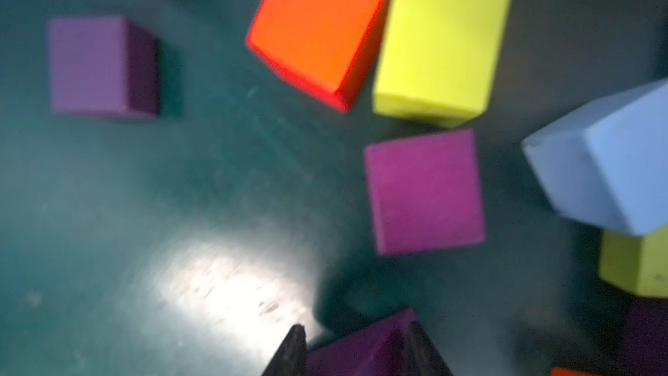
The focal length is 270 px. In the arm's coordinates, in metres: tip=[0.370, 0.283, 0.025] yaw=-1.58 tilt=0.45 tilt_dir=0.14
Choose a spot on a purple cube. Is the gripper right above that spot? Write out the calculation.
Purple cube: pixel (103, 57)
Where the gripper would land: (351, 342)
Gap right in the image ≈ -0.087 m
Gap up in the image ≈ 0.092 m
Image right, in the arm's axes = (cos(yaw), sin(yaw)) = (cos(-1.58), sin(-1.58)) = (-0.009, -1.000)
Image up, in the arm's axes = (-sin(yaw), cos(yaw)) = (1.000, -0.009)
Move = gap right * image right + gap up * image up = -0.087 * (-0.009, -1.000) + 0.092 * (1.000, -0.009) = (0.093, 0.086) m
New position = tip + move = (0.370, 0.283) + (0.093, 0.086) = (0.463, 0.369) m
Length of the move = sqrt(0.093^2 + 0.086^2) = 0.127 m
Lined up (within 0.02 m)? 0.127 >= 0.02, so no
